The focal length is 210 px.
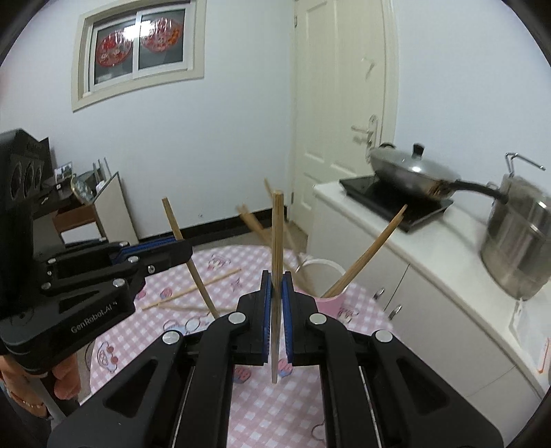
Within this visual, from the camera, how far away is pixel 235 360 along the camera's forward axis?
0.067m

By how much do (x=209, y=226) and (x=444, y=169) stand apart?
1.700m

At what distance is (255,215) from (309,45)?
150.2 cm

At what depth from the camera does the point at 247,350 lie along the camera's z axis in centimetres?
6.7

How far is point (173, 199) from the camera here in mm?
1548

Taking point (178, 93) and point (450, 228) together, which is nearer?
point (450, 228)

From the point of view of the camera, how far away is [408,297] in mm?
409

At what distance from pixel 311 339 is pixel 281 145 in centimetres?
177.3

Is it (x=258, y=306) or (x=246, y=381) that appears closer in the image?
(x=258, y=306)

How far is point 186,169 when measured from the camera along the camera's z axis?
1.482 meters

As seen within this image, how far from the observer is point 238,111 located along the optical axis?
55.96 inches

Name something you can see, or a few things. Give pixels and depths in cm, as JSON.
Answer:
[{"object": "pink cup", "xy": [331, 303], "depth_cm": 27.0}]

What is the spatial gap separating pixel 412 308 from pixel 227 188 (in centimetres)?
156.5

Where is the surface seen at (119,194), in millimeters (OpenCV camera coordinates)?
(-1059, -208, 1165)

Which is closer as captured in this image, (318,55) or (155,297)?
(155,297)

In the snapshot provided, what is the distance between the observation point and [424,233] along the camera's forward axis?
0.466 metres

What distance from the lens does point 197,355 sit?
2.53 inches

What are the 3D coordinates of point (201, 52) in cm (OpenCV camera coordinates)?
(-52.0, -122.4, 107.4)
